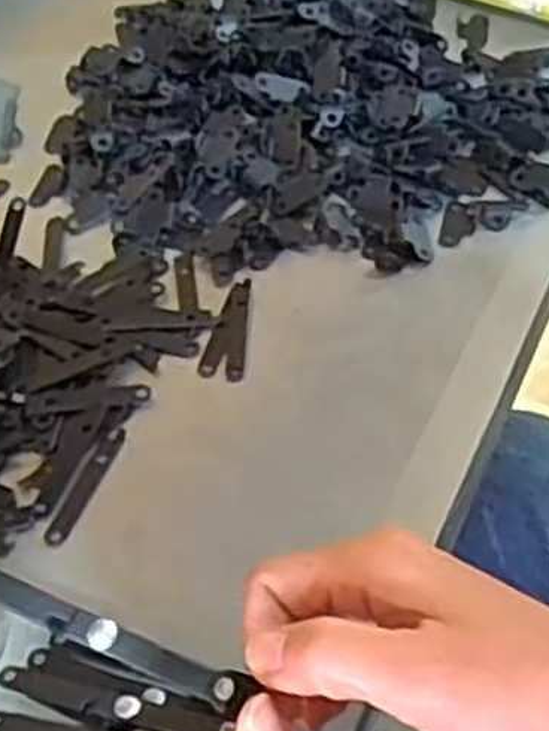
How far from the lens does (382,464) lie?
42.9 centimetres

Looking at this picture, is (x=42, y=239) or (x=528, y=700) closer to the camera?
(x=528, y=700)

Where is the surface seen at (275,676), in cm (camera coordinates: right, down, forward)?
(0.1, 8.1, 28.9)

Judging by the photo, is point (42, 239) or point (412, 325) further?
point (42, 239)

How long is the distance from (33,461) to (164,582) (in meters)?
0.078

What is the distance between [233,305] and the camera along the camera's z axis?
0.490 metres

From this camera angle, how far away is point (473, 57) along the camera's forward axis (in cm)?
58.4

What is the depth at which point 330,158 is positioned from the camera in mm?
536

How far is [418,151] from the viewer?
0.530 metres

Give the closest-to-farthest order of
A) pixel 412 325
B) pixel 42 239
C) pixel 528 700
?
pixel 528 700
pixel 412 325
pixel 42 239

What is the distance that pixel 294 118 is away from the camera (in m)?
0.548

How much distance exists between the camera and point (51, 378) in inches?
18.37

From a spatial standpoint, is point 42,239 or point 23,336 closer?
point 23,336

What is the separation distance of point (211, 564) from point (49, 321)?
0.461 feet

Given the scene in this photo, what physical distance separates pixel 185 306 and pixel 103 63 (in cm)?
19.1

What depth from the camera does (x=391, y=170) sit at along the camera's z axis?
521 mm

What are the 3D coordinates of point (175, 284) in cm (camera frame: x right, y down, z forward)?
(-4.4, -3.7, 50.1)

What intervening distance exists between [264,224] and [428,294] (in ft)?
0.283

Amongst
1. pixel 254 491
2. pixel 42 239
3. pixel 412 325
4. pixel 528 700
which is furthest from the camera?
pixel 42 239

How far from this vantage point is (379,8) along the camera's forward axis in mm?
610

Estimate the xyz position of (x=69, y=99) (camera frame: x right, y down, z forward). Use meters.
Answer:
(-0.108, -0.142, 0.596)

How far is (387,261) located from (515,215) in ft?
0.219

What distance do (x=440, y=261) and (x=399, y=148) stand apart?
6.9 cm
